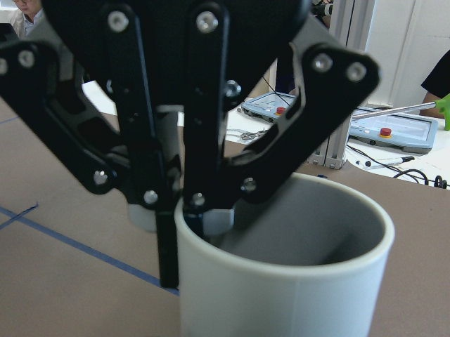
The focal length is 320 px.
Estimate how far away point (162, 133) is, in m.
0.118
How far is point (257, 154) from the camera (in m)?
0.120
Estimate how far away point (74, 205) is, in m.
0.537
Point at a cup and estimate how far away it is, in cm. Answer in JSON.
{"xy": [296, 270], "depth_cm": 10.0}
